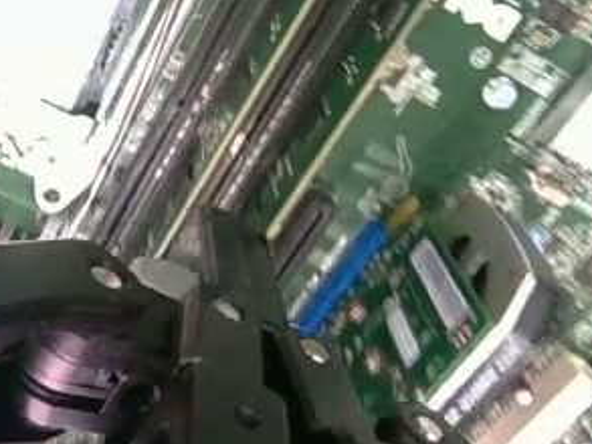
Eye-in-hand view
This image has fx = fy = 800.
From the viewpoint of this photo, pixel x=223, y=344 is 0.112 m away.
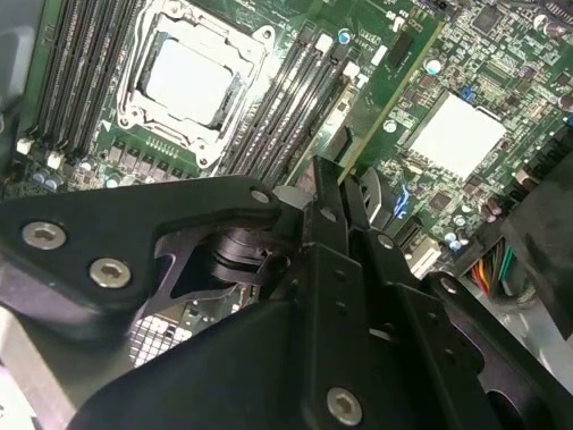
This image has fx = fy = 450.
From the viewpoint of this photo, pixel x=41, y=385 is 0.067 m away.
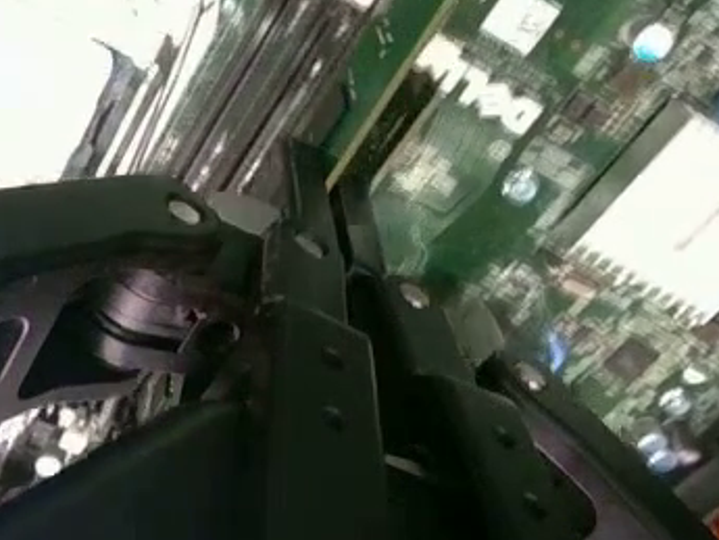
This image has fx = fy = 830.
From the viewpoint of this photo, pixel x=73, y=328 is 0.104 m away.
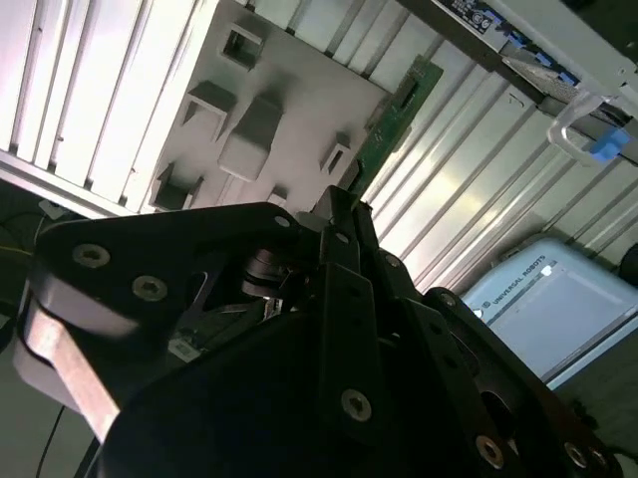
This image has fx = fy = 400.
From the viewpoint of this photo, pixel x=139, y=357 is 0.069 m away.
